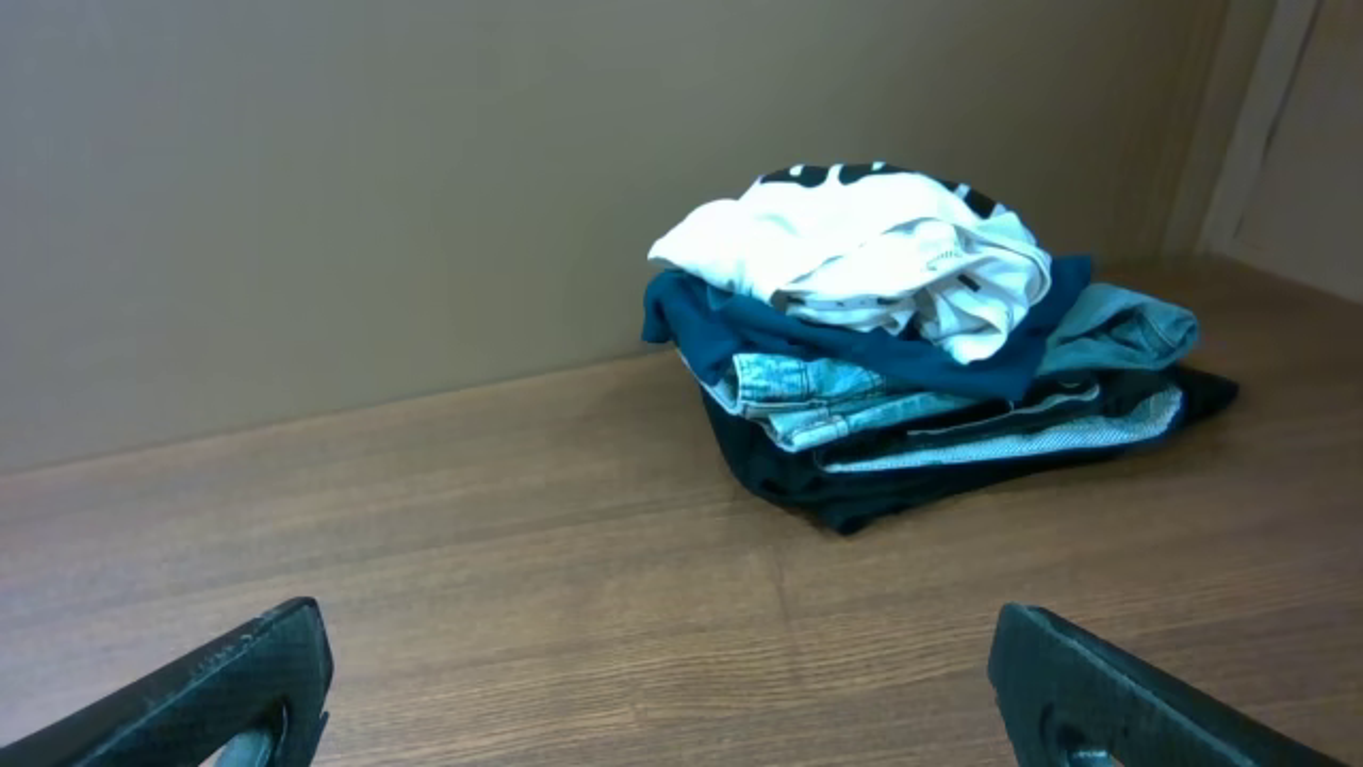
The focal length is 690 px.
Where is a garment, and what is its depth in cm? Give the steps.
Pixel: (859, 246)
Opposite edges: (707, 203), (1040, 295)
Span in the image = sqrt((1040 - 707)^2 + (295 - 203)^2) = 345 px
Real span ≈ 20.9 cm
Distance from the camera = focal length * real span / span in the image = 690 * 20.9 / 345 = 41.8 cm
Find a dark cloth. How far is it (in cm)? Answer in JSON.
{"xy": [720, 322], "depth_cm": 42.0}
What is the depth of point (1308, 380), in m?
0.44
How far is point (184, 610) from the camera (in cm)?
41.5
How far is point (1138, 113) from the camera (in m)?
0.57
